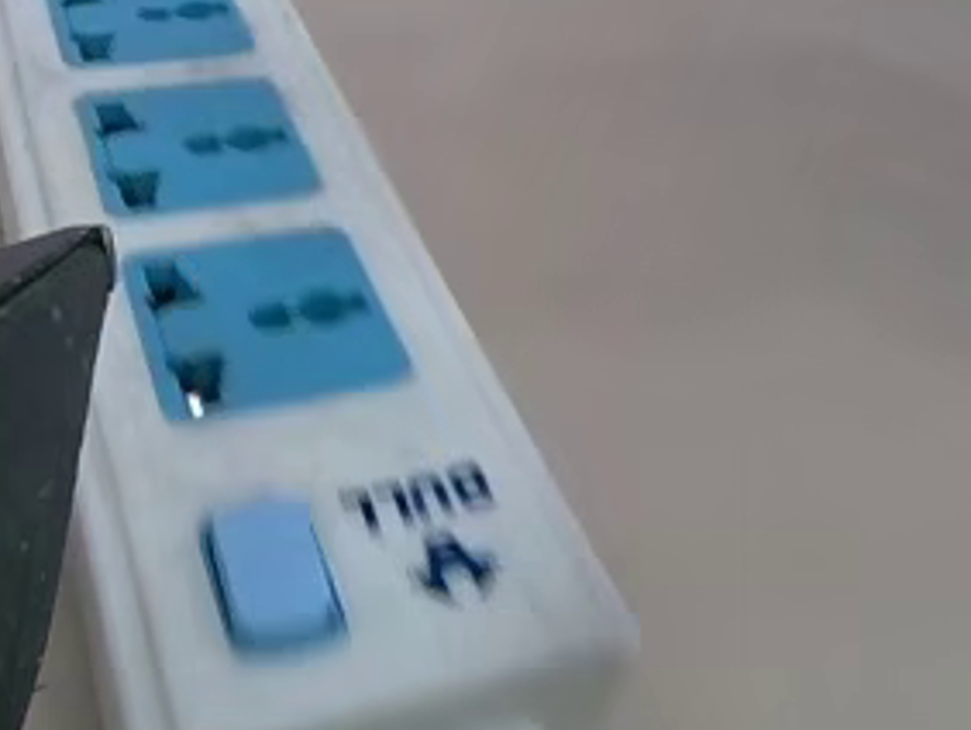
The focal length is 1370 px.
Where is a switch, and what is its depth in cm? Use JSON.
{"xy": [266, 573], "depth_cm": 15.0}
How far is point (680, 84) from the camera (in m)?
0.30
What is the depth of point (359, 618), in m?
0.15
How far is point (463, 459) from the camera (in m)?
0.17
